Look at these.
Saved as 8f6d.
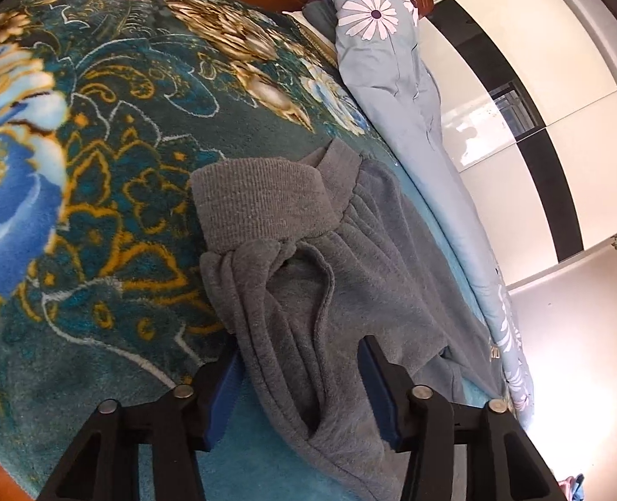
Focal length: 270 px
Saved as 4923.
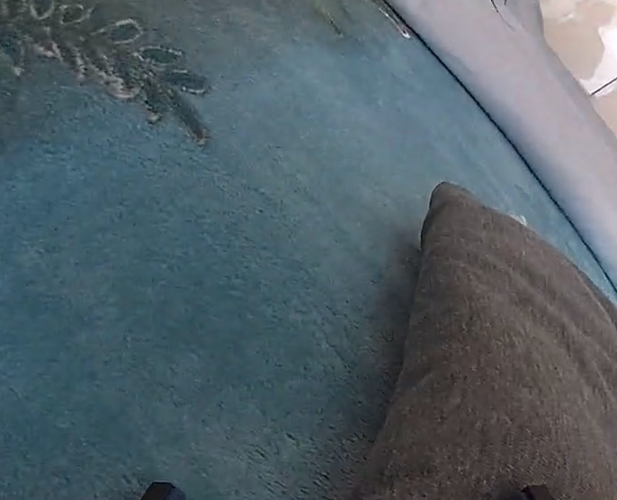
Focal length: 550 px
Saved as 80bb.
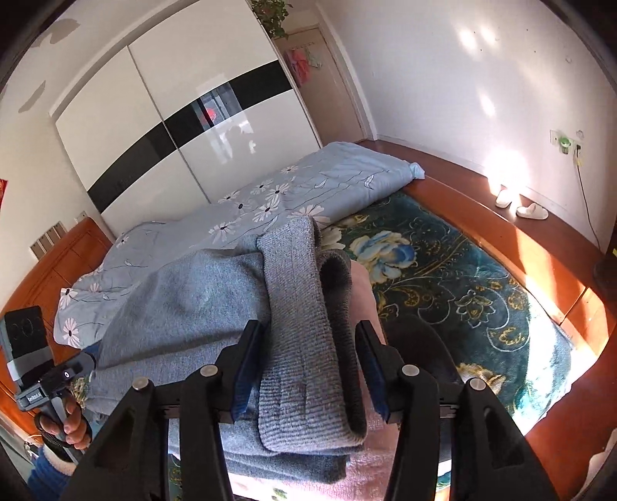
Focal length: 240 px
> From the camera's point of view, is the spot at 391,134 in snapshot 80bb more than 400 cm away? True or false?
False
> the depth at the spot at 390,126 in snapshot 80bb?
About 252.5 cm
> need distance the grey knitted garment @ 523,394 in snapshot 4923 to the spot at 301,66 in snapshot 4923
About 22.9 cm
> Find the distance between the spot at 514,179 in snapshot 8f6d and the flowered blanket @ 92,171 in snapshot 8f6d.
About 208.0 cm
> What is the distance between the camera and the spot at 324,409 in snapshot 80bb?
About 7.9 cm
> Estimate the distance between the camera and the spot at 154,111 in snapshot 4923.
About 19.0 cm
